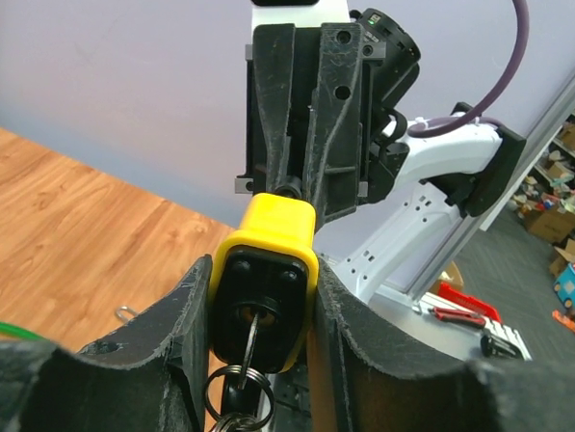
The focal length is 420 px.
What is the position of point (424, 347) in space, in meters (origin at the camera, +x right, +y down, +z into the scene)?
(0.024, 0.023, 0.075)

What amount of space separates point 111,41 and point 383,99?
0.637 metres

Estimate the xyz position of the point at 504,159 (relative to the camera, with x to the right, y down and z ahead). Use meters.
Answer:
(0.255, -0.067, 0.504)

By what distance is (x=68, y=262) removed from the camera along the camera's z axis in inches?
24.25

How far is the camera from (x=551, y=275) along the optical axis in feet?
12.760

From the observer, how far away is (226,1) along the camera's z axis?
0.707 meters

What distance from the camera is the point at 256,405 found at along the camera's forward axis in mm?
108

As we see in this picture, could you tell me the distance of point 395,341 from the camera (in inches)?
3.07

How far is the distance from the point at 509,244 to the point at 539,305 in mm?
932

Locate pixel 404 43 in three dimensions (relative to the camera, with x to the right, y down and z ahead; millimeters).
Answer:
(82, -122, 299)

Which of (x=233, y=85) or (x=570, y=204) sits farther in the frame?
(x=570, y=204)

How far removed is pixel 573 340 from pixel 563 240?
186.8 cm

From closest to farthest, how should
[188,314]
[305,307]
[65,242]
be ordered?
[188,314] < [305,307] < [65,242]

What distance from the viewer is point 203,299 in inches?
4.19

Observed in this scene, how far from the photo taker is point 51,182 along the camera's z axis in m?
0.748

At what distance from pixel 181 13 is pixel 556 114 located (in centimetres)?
66.8

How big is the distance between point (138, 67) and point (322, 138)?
0.702m

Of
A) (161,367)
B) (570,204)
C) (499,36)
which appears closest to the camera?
(161,367)

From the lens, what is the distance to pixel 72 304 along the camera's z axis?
560mm

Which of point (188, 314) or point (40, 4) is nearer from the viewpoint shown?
point (188, 314)

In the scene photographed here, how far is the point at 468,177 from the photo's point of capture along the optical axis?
0.525 meters

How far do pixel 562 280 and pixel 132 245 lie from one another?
388.4 cm
